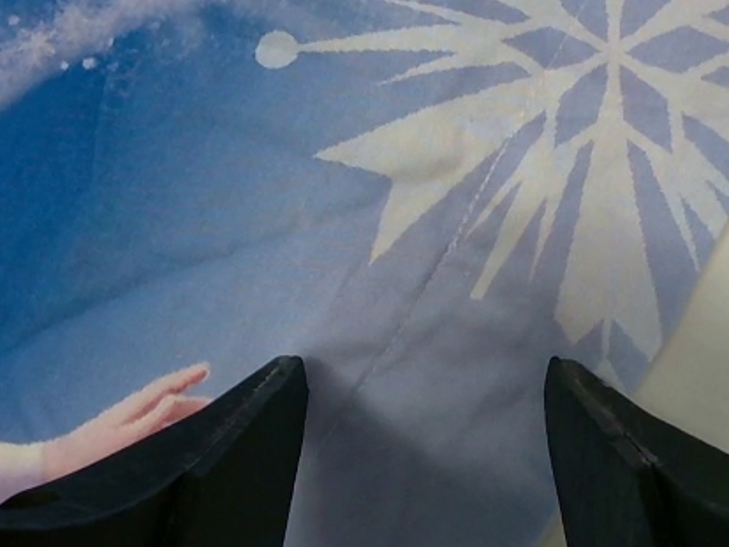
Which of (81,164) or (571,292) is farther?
(81,164)

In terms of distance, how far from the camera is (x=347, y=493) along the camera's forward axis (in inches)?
6.20

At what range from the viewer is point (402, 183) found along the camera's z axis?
0.160 metres

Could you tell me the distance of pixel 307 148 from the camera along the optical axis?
0.539 ft

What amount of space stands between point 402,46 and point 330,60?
0.057ft

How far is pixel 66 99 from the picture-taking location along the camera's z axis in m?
0.176

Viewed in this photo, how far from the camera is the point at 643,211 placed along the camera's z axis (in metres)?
0.151

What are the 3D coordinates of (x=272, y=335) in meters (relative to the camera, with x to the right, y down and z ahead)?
(-0.021, 0.014, 0.163)

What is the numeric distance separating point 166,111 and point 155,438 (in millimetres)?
95

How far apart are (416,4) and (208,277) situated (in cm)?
8.1

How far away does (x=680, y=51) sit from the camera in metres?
0.152

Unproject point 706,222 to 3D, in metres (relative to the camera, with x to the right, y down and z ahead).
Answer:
(0.077, -0.012, 0.150)

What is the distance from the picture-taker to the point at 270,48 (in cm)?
16.8

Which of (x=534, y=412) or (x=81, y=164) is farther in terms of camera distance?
(x=81, y=164)

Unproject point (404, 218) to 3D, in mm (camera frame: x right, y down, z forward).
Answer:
(9, -13, 160)

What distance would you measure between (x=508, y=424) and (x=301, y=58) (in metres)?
0.098

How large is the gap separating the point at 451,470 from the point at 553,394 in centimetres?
3.4

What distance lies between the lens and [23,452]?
0.562 feet

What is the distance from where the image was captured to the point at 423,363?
0.514 feet
